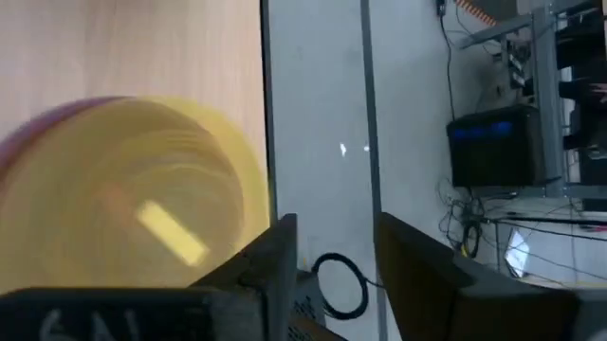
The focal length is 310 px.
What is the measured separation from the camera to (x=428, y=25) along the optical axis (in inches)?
80.13

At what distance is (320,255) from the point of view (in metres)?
1.423

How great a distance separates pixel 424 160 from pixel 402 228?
78.09 inches

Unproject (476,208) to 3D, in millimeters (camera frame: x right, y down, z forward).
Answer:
(1238, 268, 2204)

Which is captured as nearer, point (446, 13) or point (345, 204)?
point (345, 204)

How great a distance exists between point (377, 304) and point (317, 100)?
1104 mm

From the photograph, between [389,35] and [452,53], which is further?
[452,53]

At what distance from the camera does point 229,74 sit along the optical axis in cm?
24.2

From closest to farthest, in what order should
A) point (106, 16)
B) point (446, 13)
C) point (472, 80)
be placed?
1. point (106, 16)
2. point (446, 13)
3. point (472, 80)

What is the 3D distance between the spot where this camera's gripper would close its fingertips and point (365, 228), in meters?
1.560

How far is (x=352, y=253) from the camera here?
154.5cm

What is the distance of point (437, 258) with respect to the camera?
0.070 meters

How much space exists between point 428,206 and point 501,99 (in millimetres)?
1109

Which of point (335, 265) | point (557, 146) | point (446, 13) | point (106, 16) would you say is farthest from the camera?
point (446, 13)

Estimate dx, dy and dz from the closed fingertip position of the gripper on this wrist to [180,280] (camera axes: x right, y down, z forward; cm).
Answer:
(-9.7, 5.7, 10.2)

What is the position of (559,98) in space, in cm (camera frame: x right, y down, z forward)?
(147.0, -42.8, 175.9)

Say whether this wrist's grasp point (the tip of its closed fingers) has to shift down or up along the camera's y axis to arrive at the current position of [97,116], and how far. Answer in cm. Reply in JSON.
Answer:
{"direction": "up", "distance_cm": 5.2}

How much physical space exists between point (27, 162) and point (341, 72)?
5.025 feet

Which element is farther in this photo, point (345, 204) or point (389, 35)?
point (389, 35)

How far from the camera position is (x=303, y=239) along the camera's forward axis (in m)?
1.373

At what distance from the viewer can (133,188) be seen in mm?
198

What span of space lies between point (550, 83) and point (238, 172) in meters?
2.178

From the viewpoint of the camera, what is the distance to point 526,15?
6.169 feet

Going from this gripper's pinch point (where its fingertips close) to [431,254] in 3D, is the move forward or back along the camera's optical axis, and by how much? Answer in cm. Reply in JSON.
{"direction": "back", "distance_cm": 3.7}

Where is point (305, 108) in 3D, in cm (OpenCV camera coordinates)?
(0.3, -29.6, 143.3)

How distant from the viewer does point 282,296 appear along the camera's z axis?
74 millimetres

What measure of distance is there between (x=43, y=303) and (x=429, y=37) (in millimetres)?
2360
